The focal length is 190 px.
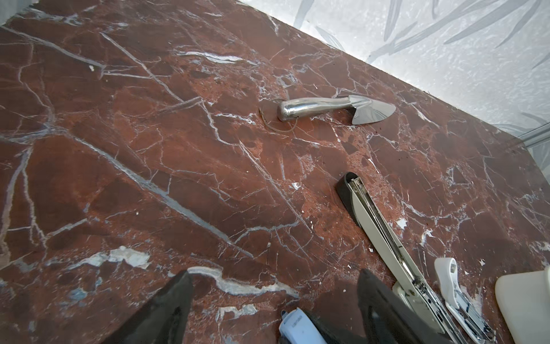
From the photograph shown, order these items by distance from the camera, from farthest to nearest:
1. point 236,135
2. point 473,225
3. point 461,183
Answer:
point 461,183 → point 473,225 → point 236,135

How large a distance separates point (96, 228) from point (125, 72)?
0.594 feet

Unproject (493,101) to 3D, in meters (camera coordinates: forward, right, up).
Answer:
(0.546, 0.624, 0.185)

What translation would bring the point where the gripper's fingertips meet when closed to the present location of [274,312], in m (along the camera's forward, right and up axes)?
(0.091, 0.001, -0.076)

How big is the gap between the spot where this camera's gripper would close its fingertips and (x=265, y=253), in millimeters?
116

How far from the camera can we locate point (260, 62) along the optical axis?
33.8cm

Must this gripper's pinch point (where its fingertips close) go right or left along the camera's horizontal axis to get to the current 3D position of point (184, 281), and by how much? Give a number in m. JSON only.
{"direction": "left", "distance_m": 0.040}

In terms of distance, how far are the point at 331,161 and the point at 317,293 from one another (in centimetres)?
16.7

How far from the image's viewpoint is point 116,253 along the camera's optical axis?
0.543 ft

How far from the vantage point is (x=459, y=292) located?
247 mm

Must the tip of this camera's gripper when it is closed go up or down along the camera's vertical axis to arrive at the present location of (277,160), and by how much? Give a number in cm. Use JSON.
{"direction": "up", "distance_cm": 6.4}

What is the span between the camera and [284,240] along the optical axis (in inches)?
8.57

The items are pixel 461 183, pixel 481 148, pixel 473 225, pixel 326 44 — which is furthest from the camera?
pixel 481 148

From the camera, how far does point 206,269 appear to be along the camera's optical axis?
18.2 cm

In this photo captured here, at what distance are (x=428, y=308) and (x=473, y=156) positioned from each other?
0.42 meters

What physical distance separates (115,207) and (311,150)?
0.24 m

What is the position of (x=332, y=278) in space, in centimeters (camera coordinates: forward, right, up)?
(21.7, 6.5, -11.3)

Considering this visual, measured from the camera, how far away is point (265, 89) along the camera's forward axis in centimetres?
31.4

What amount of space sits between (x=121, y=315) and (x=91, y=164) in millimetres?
131

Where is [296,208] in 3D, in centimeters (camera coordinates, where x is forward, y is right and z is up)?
(24.0, 2.8, -4.3)

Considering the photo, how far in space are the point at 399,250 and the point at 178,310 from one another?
25.1 cm

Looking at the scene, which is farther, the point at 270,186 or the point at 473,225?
the point at 473,225

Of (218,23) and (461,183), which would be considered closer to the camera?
(218,23)

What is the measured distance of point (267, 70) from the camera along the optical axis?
1.101ft

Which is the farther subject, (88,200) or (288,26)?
(288,26)

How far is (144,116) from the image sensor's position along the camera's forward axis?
226 mm

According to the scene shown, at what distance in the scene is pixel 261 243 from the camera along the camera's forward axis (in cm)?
20.8
